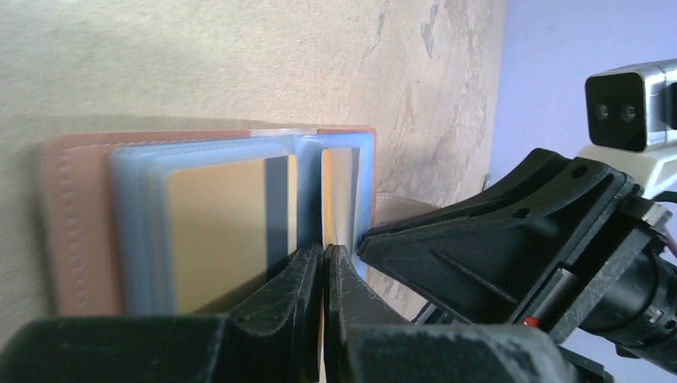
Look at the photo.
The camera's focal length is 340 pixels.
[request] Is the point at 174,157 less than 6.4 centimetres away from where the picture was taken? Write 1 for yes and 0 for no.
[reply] 0
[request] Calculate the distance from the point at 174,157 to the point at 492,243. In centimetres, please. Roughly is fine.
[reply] 15 centimetres.
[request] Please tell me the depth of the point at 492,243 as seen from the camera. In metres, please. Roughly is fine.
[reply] 0.17 metres.
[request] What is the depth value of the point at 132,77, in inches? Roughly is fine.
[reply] 3 inches.
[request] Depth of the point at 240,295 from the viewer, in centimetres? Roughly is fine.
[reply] 12 centimetres.
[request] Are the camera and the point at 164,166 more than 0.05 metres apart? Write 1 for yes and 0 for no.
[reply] 1
